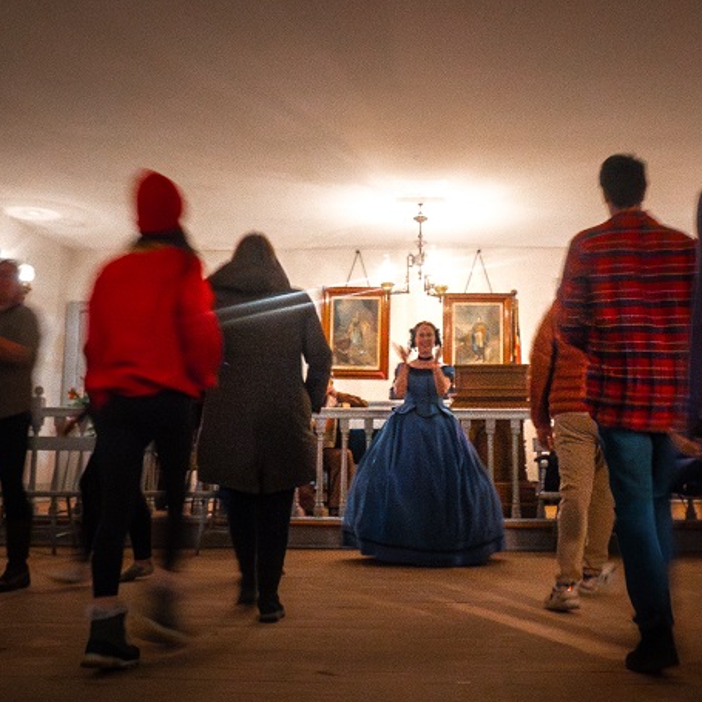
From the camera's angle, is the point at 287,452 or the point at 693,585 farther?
the point at 693,585

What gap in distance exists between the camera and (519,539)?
5840mm

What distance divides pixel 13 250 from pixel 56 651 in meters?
8.28

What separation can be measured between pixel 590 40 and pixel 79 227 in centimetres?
674

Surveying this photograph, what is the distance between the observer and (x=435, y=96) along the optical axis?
6470mm

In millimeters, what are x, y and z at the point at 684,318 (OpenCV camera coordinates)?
(897, -87, 2432)

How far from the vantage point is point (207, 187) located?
8965 mm

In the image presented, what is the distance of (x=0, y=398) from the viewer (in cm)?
363

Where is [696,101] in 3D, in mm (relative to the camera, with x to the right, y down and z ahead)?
(2455, -1775, 6413)

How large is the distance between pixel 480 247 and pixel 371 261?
138cm

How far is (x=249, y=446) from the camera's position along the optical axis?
3.13m

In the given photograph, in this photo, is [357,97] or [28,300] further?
[28,300]

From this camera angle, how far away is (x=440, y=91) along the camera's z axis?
6.39 metres

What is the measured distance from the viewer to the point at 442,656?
8.41 ft

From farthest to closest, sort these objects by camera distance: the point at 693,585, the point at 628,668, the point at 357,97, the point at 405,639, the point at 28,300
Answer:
the point at 28,300, the point at 357,97, the point at 693,585, the point at 405,639, the point at 628,668

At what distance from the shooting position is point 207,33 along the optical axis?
5.66m

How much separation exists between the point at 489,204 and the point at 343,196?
1.49 meters

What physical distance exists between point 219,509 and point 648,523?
5.05 metres

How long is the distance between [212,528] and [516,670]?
4139mm

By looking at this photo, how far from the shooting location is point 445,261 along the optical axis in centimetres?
1153

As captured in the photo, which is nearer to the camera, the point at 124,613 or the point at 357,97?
the point at 124,613

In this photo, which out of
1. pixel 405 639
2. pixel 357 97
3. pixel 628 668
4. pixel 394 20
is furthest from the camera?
pixel 357 97

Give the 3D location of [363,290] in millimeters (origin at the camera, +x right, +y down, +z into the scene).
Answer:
(165, -732, 11323)
